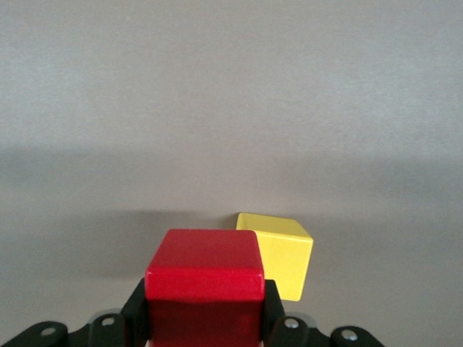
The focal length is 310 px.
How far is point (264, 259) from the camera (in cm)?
22.3
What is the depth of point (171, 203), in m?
0.264
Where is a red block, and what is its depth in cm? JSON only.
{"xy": [204, 281], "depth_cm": 13.5}
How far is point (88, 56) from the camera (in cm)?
24.1
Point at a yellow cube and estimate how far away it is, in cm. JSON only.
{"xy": [285, 242], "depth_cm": 22.1}
